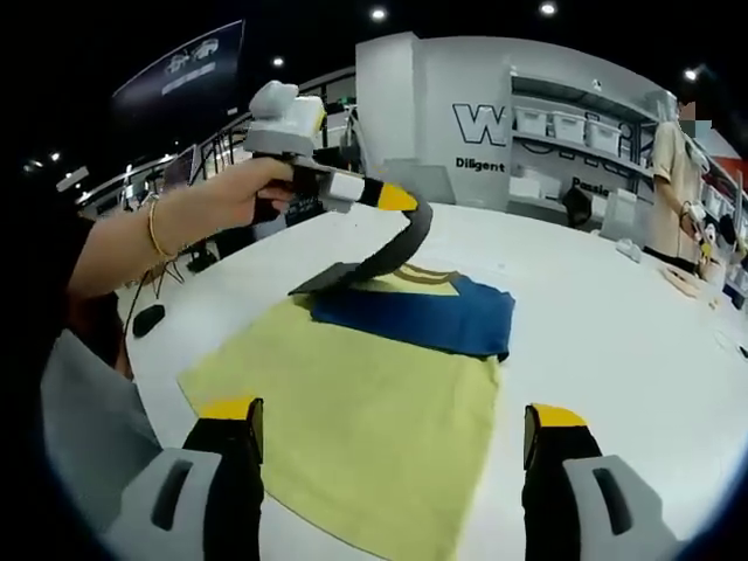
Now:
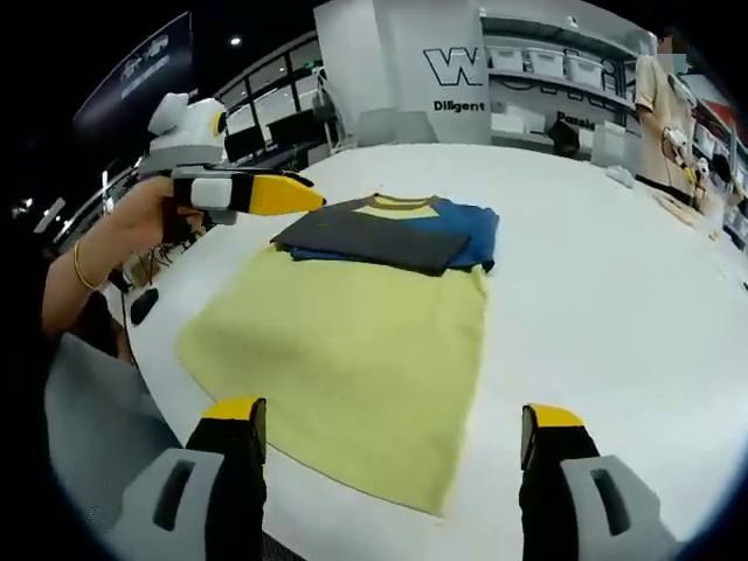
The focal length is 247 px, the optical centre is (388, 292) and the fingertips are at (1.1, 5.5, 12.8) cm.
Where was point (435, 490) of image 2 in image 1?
[438, 553]
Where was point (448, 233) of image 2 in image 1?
[466, 315]
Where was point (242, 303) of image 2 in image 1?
[257, 353]
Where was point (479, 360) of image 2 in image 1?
[487, 446]
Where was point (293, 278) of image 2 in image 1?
[310, 338]
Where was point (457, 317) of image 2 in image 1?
[468, 403]
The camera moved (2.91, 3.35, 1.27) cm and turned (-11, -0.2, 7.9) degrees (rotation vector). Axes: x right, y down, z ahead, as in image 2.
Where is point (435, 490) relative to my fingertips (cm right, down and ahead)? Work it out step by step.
Same point in image 1: (438, 553)
Lens distortion: too large to triangulate
Depth ~ 11.8 cm
Right of the camera ~ 3.0 cm
Down from the camera ~ 12.6 cm
Offset = (right, down, depth) - fingertips = (3.0, 12.6, 11.8) - (1.1, 5.5, 12.8) = (1.9, 7.1, -1.0) cm
Would closing now pinch that exact spot? no
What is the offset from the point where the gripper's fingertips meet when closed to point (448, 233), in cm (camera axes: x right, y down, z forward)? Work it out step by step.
Same point in image 1: (466, 315)
Lens distortion: too large to triangulate
Depth ~ 32.0 cm
Right of the camera ~ 8.1 cm
Down from the camera ~ -8.1 cm
Offset = (right, down, depth) - fingertips = (8.1, -8.1, 32.0) - (1.1, 5.5, 12.8) = (7.0, -13.6, 19.2) cm
Would closing now pinch that exact spot? no
